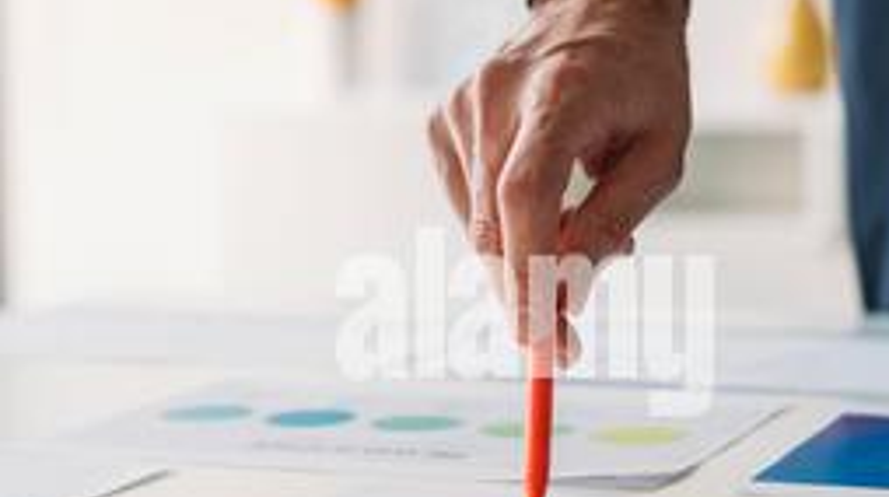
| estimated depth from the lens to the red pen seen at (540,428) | 138.4 centimetres. |
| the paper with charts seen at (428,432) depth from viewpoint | 155.1 centimetres. |
